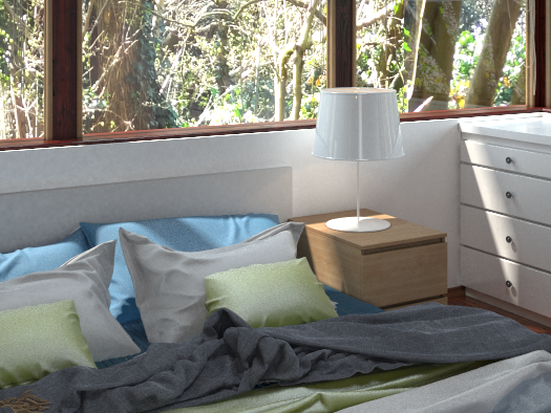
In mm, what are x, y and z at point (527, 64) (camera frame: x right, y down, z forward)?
(1406, -779, 5006)

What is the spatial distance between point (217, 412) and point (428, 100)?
8.41 ft

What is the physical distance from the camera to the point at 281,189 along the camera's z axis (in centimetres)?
416

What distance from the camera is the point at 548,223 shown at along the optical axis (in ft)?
13.7

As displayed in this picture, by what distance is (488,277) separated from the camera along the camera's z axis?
181 inches

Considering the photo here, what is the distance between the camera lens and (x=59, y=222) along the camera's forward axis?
3.70 metres

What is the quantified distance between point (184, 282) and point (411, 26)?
1977mm

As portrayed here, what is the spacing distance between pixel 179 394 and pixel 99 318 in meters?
0.68

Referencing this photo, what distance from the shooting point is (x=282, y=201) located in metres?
4.17

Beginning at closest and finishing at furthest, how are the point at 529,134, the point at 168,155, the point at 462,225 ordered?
1. the point at 168,155
2. the point at 529,134
3. the point at 462,225

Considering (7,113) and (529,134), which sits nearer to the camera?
(7,113)

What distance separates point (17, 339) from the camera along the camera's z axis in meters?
2.89

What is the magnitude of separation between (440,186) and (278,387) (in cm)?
215

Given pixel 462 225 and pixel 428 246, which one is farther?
pixel 462 225

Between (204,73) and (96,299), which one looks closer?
(96,299)

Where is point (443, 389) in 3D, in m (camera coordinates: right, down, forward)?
(0.48, 0.51, 2.72)

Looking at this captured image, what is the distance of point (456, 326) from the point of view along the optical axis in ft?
9.90

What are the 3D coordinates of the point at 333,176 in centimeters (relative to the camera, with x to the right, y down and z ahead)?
(27, -14, 433)

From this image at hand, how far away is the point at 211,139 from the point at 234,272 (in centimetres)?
82

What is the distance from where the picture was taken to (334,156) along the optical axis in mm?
3837

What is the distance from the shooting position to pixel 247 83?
418 centimetres

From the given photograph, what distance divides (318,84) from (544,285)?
139cm

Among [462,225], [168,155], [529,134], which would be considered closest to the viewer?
[168,155]
